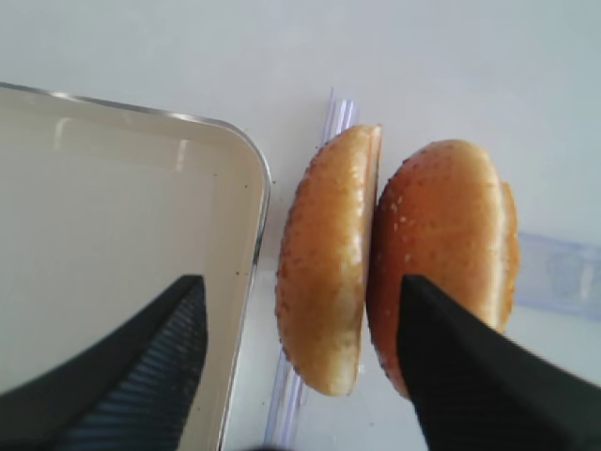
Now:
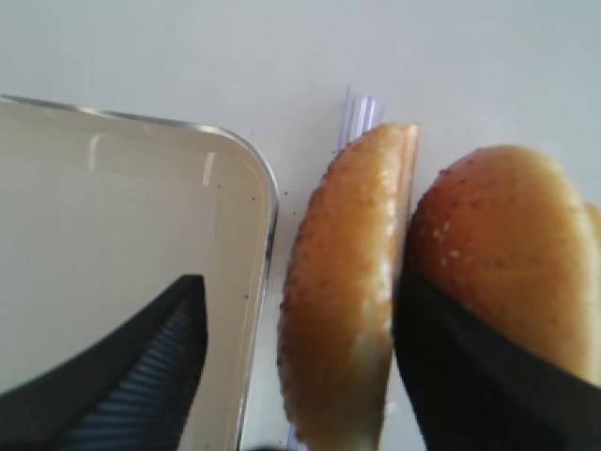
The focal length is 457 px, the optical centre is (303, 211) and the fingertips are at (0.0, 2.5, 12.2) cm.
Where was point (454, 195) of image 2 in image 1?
[408, 177]
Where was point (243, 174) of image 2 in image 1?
[238, 163]
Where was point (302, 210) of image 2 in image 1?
[290, 198]
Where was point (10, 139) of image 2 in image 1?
[11, 124]
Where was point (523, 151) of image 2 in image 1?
[462, 143]
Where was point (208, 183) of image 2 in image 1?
[206, 171]
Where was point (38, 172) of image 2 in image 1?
[38, 156]
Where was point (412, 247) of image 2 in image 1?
[377, 220]
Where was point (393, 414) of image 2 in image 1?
[362, 374]
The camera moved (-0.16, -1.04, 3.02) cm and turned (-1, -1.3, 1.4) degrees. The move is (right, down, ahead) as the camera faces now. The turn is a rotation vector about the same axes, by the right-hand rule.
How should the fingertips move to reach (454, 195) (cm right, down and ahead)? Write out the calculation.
Same point in image 1: (408, 177)
Lens distortion: small
Without the rotation = (408, 177) rotated by (1, 1.3, -1.4) degrees = (418, 166)
Parallax in x = 418 − 454 = -36 px
Pixels from centre = 418 − 303 = 115 px
Depth = (focal length × move right − pixels from centre × move ahead) ÷ parallax = (457 × (-0.16) − 115 × 3.02) ÷ (-36) = (-73.12 − 347.3) ÷ (-36) = -420.42 ÷ (-36) = 11.7 cm
Right of the camera = (x − centre x) × depth ÷ focal length = (454 − 303) × 11.7 ÷ 457 = 3.9 cm
Down from the camera = (y − centre y) × depth ÷ focal length = (195 − 211) × 11.7 ÷ 457 = -0.4 cm
Offset = (right, down, depth) − fingertips = (3.9, -0.4, 11.7) − (0.0, 2.5, 12.2) = (3.9, -2.9, -0.5) cm
Is that point where the fingertips would close? no
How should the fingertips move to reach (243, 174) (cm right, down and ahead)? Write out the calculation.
Same point in image 1: (238, 163)
Lens distortion: small
Without the rotation = (238, 163) rotated by (1, 1.3, -1.4) degrees = (247, 157)
Parallax in y = 157 − 174 = -17 px
Pixels from centre = 157 − 211 = -54 px
Depth = (focal length × move down − pixels from centre × move ahead) ÷ parallax = (457 × (-1.04) − (-54) × 3.02) ÷ (-17) = (-475.28 − (-163.08)) ÷ (-17) = -312.2 ÷ (-17) = 18.4 cm
Right of the camera = (x − centre x) × depth ÷ focal length = (243 − 303) × 18.4 ÷ 457 = -2.4 cm
Down from the camera = (y − centre y) × depth ÷ focal length = (174 − 211) × 18.4 ÷ 457 = -1.5 cm
Offset = (right, down, depth) − fingertips = (-2.4, -1.5, 18.4) − (0.0, 2.5, 12.2) = (-2.4, -4.0, 6.2) cm
Is that point where the fingertips would close? no
